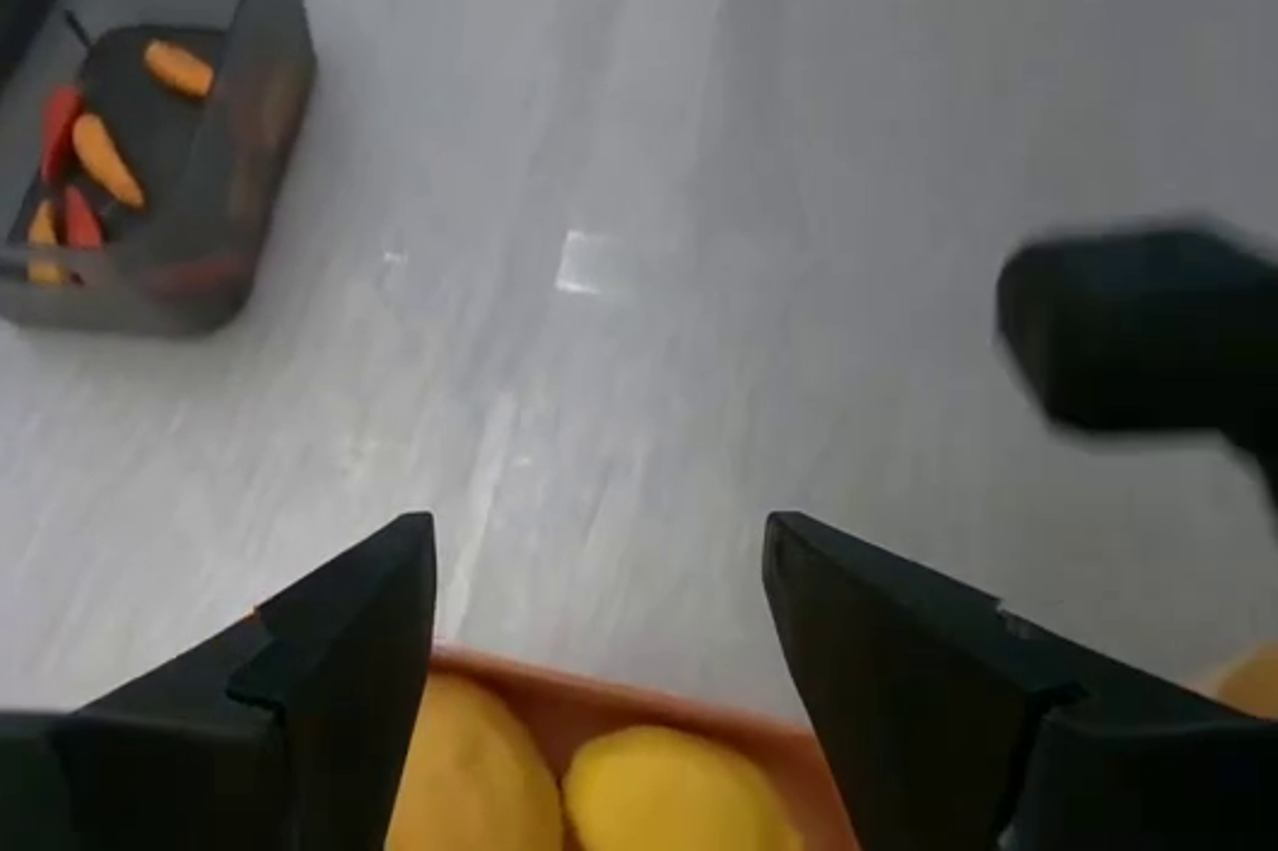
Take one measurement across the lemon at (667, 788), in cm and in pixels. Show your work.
True size ≈ 6.1 cm
Opposite edges: (565, 788), (775, 788)
Size in pixels = 775 - 565 = 210 px
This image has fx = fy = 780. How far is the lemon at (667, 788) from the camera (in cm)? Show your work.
Depth = focal length · true size / size in pixels = 780 · 6.1 / 210 = 22.7 cm
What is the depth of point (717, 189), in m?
0.354
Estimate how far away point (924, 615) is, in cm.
7.3
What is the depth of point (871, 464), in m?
0.303
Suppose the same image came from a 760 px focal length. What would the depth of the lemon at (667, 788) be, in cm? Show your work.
Depth = focal length · true size / size in pixels = 760 · 6.1 / 210 = 22.1 cm
